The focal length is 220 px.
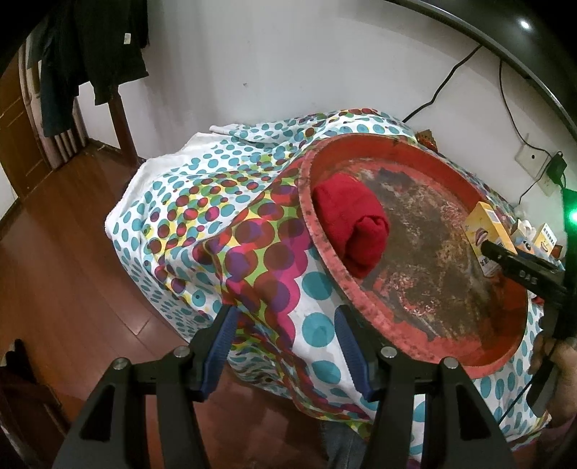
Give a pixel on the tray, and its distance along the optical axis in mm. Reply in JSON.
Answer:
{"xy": [307, 202], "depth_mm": 164}

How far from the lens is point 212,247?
188 millimetres

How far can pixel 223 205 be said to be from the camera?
32.9cm

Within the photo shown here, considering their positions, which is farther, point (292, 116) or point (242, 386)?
point (242, 386)

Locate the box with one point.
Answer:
(485, 231)

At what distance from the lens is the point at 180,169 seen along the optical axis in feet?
1.417

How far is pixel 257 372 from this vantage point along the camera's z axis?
14.22 inches

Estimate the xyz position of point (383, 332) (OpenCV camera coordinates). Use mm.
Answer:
(57, 48, 112)

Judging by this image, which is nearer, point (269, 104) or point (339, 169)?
point (339, 169)

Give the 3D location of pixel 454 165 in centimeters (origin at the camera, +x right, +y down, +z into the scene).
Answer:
(39.0, -19.1, 36.9)

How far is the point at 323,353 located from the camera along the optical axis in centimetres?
14.1

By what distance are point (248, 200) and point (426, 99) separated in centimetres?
44.6

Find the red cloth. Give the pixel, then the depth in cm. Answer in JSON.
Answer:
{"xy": [350, 224], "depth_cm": 13.8}

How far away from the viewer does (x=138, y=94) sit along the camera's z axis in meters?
0.696

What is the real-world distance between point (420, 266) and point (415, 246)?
0.079 ft

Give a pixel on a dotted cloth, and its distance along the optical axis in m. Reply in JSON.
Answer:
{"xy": [224, 231], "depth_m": 0.197}

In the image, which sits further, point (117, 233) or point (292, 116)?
point (292, 116)

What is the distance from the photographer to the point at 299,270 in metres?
0.173

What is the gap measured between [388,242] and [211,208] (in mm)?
261

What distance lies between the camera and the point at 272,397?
0.627m

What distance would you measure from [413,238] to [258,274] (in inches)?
6.61
